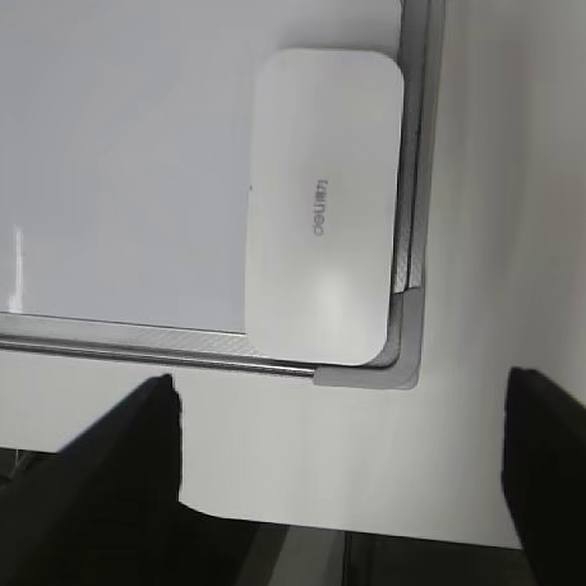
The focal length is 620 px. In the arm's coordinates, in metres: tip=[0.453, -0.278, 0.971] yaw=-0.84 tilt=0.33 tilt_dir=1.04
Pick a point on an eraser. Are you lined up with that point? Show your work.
Eraser: pixel (323, 197)
Where the gripper would land: (368, 299)
Error right in the image ≈ -0.022 m
Error up in the image ≈ 0.045 m
Image right, in the arm's axes = (cos(yaw), sin(yaw)) = (cos(-0.84), sin(-0.84)) = (0.667, -0.745)
Image up, in the arm's axes = (-sin(yaw), cos(yaw)) = (0.745, 0.667)
Move = error right × image right + error up × image up = -0.022 × (0.667, -0.745) + 0.045 × (0.745, 0.667) = (0.019, 0.046) m
Goal = tip + move = (0.453, -0.278) + (0.019, 0.046) = (0.472, -0.232) m
Length of the move = √(0.019² + 0.046²) = 0.050 m
Lined up (within 0.02 m)? 0.050 ≥ 0.02, so no
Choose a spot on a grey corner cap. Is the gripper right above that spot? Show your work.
Grey corner cap: pixel (368, 373)
Where the gripper would land: (368, 299)
Error right in the image ≈ -0.001 m
Error up in the image ≈ -0.037 m
Image right, in the arm's axes = (cos(yaw), sin(yaw)) = (cos(-0.84), sin(-0.84)) = (0.667, -0.745)
Image up, in the arm's axes = (-sin(yaw), cos(yaw)) = (0.745, 0.667)
Move = error right × image right + error up × image up = -0.001 × (0.667, -0.745) + (-0.037) × (0.745, 0.667) = (-0.028, -0.024) m
Goal = tip + move = (0.453, -0.278) + (-0.028, -0.024) = (0.425, -0.302) m
Length of the move = √((-0.028)² + (-0.024)²) = 0.037 m
Lined up (within 0.02 m)? 0.037 ≥ 0.02, so no
